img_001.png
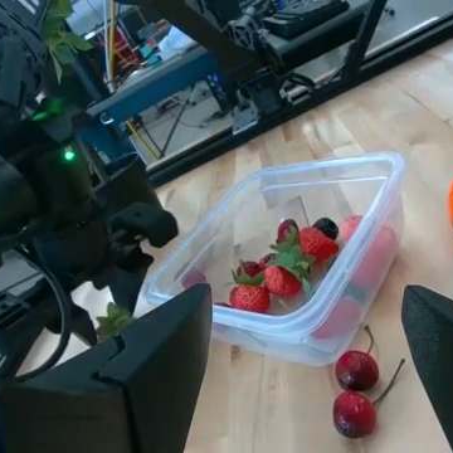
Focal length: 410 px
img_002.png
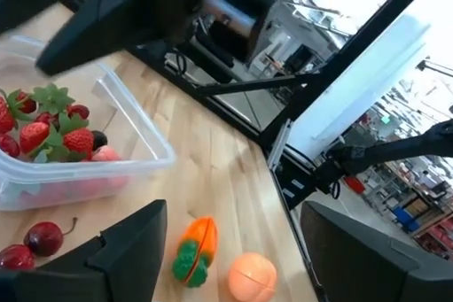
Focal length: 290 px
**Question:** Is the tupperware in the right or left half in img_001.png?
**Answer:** right

